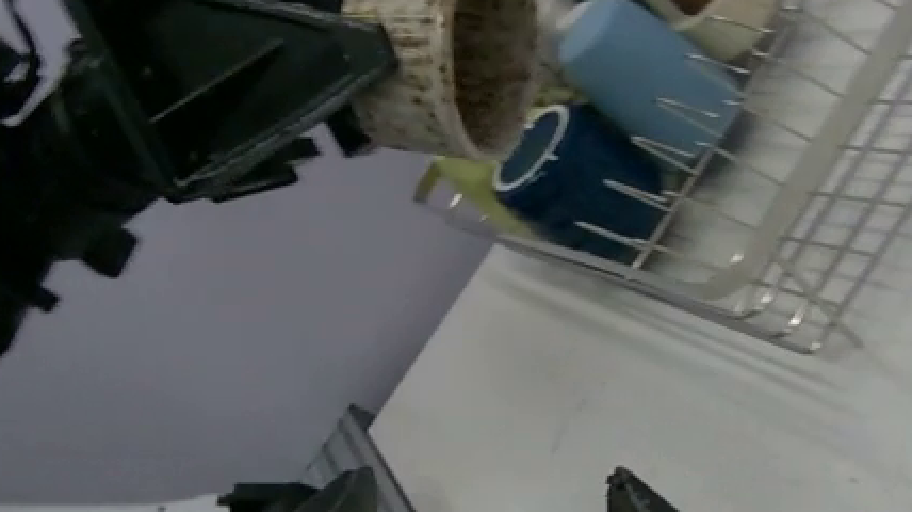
Judged by distance to the camera, the speckled cup at (452, 3) versus the light blue cup at (623, 58) is closer.
Direction to move the gripper sideways, toward the light blue cup at (623, 58): right.
As seen in the photo, from the gripper the speckled cup at (452, 3) is off to the left.
